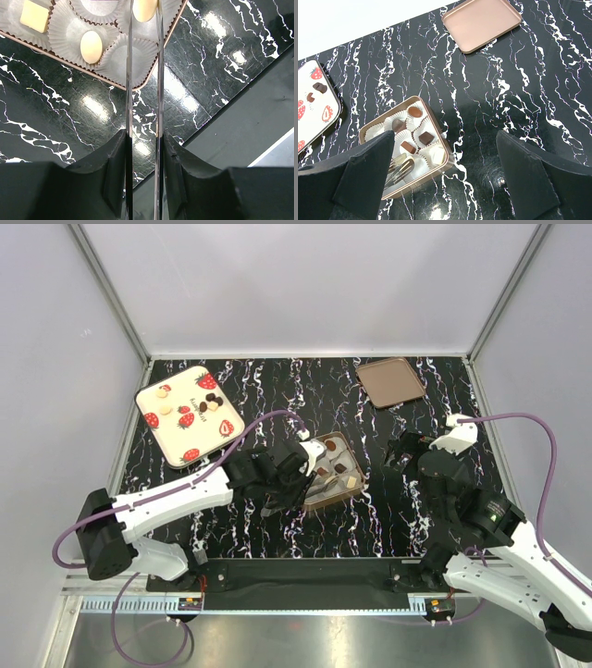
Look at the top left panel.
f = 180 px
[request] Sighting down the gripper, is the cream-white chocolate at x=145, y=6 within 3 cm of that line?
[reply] No.
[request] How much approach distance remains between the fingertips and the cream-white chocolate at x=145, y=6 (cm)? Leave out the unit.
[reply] 8.1
